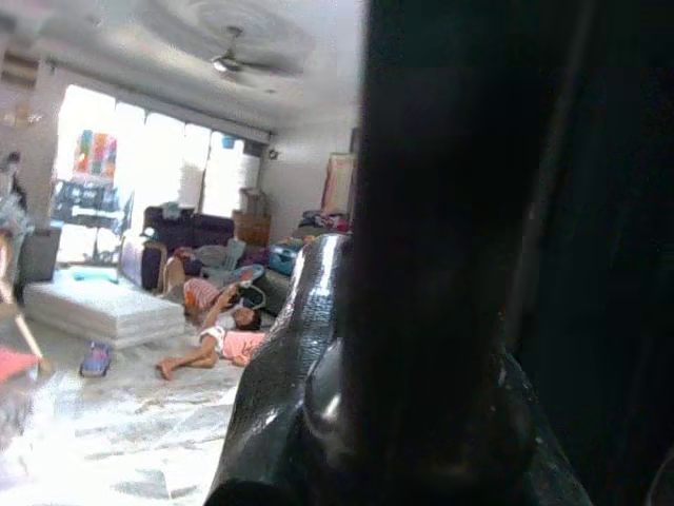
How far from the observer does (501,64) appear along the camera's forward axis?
52 mm

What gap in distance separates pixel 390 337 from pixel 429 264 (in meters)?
0.012

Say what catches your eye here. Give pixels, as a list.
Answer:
- person (228, 343)

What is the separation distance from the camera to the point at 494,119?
5.7 centimetres

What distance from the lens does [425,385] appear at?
63mm

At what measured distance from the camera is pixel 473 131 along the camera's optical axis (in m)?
0.058

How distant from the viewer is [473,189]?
63 mm

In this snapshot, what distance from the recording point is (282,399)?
0.066 meters

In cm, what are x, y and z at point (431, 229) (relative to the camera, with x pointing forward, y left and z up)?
(6.5, -1.4, 0.3)

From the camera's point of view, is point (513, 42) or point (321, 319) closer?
point (513, 42)

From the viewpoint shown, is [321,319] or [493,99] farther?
[321,319]

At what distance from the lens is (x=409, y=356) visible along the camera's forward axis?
0.063m

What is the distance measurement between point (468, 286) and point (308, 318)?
0.092 ft

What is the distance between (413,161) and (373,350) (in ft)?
0.093

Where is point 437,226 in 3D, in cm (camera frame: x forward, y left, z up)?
(6.5, -1.5, 0.4)

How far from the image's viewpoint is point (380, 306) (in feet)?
0.209
